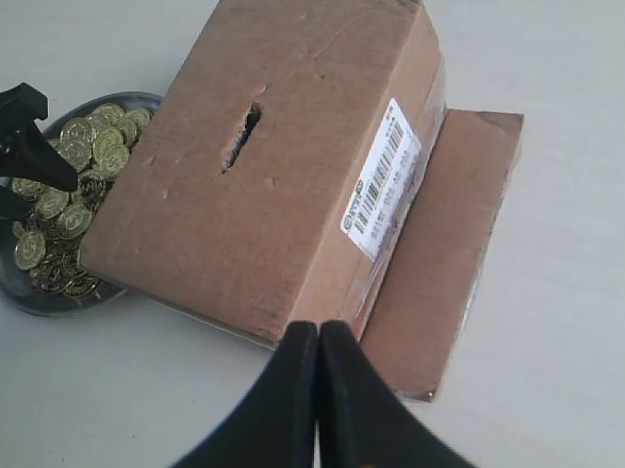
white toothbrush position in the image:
not in view
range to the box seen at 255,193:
26.1 cm
